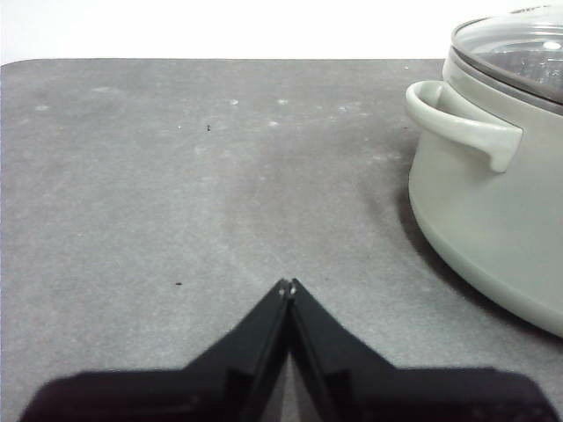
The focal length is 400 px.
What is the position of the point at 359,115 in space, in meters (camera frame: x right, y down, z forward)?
(0.090, -0.122, 0.507)

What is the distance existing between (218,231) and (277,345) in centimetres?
21.9

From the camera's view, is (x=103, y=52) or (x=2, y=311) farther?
(x=103, y=52)

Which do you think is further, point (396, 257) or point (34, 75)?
point (34, 75)

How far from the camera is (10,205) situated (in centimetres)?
33.7

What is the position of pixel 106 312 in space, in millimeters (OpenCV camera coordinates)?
(-113, 63, 250)

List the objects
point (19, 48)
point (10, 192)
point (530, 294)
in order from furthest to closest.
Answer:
point (19, 48), point (10, 192), point (530, 294)

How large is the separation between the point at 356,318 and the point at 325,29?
582 mm

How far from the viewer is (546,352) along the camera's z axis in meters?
0.234

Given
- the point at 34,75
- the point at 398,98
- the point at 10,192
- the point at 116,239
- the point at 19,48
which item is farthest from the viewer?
the point at 19,48

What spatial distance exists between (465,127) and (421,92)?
5.0 cm

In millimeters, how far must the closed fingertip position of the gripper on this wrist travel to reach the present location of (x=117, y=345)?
155

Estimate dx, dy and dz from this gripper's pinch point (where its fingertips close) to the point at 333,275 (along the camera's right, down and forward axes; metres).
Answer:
(0.031, 0.015, 0.157)

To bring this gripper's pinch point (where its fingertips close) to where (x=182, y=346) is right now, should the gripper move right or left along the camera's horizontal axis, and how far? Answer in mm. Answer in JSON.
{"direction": "left", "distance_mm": 62}

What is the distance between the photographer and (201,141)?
440mm

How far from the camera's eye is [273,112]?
1.676 ft

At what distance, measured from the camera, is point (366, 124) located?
487mm

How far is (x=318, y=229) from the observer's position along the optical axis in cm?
32.1

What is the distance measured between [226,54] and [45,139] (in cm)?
36.8

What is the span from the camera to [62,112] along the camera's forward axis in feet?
1.616

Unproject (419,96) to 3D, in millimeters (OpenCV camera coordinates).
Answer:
(75, -67, 231)

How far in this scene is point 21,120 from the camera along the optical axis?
473mm

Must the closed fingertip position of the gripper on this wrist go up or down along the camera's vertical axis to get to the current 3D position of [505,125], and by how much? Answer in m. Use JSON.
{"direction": "up", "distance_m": 0.072}

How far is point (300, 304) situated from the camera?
110mm

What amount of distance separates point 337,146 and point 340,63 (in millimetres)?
314

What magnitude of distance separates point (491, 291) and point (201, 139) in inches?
12.79
